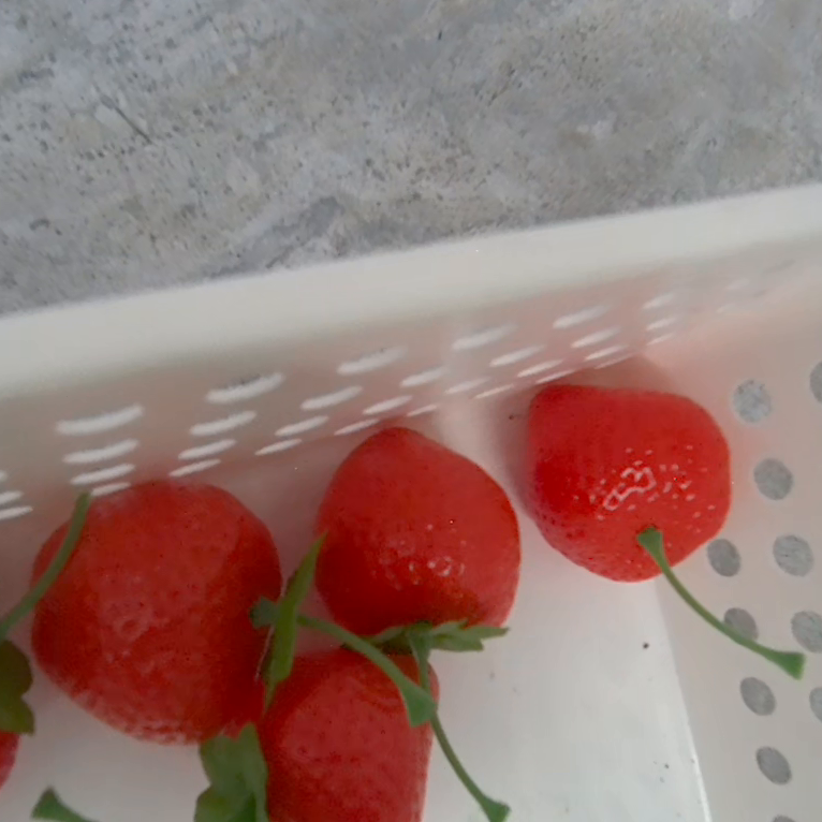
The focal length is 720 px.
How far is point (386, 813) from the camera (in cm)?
11.3
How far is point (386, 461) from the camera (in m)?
0.125
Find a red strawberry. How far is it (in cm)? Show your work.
Pixel: (416, 527)
Edges: (318, 531), (518, 531)
Span in pixels = 518 - 318 = 200 px
True span: about 3.5 cm
Depth = focal length * true span / span in pixels = 720 * 3.5 / 200 = 12.6 cm
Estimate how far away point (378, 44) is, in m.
0.164
